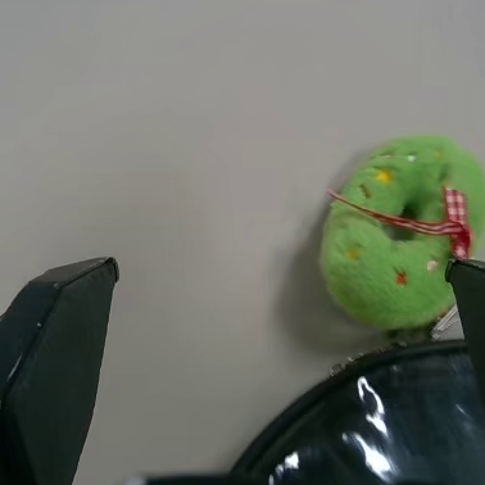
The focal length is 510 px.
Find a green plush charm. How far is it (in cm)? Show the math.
Location: (384, 268)
Edges: (338, 199), (462, 255)
Size in the image = sqrt((462 - 338)^2 + (255 - 199)^2) = 136 px
Actual size: about 4.3 cm
Depth = focal length * actual size / size in the image = 510 * 4.3 / 136 = 16.1 cm
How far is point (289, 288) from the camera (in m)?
0.18
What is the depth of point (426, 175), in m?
0.17
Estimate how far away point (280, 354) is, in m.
0.16
